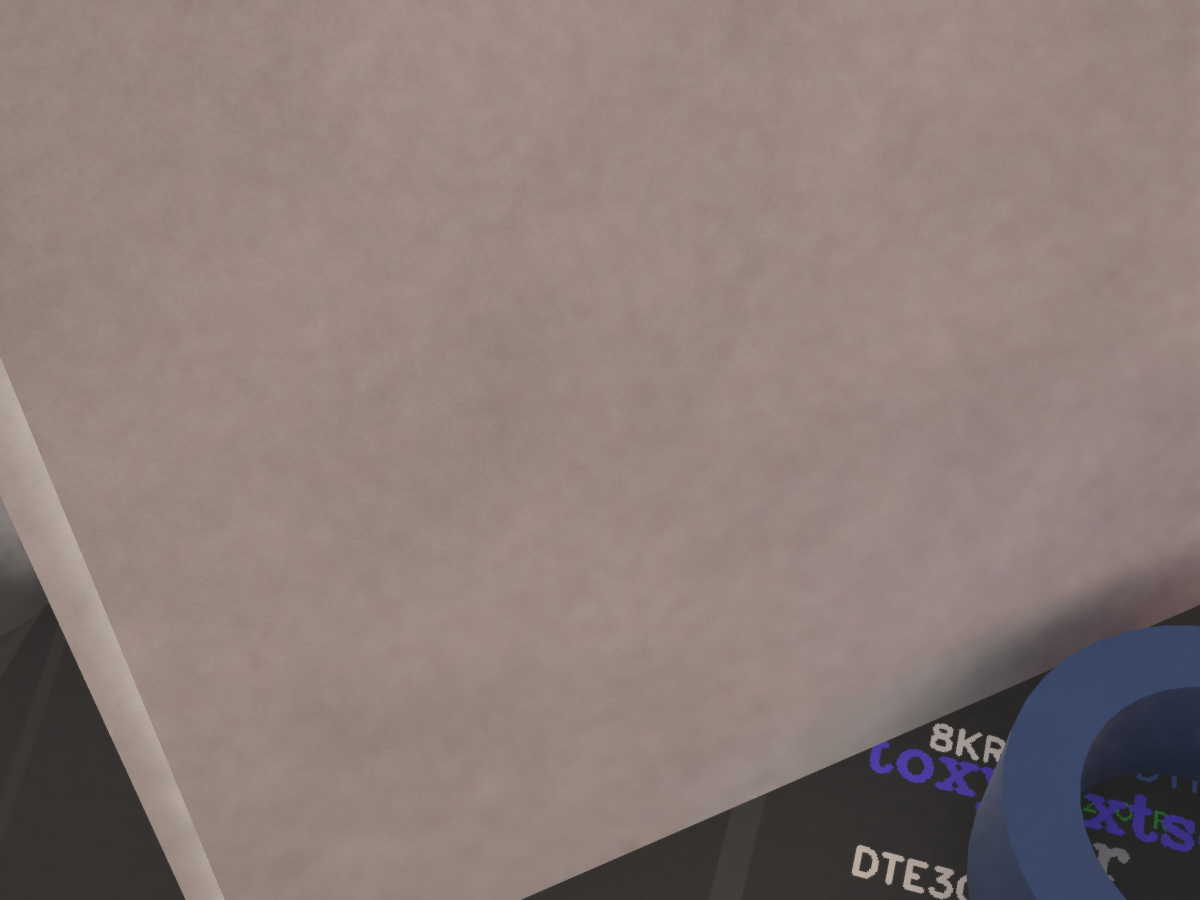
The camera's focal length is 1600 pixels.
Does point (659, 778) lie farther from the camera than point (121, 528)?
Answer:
yep
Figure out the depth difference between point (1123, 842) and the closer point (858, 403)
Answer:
119 mm
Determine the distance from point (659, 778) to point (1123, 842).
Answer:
136 mm
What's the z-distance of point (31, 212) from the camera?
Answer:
207 mm
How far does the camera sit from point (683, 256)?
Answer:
270 mm
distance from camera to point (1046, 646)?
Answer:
467 mm
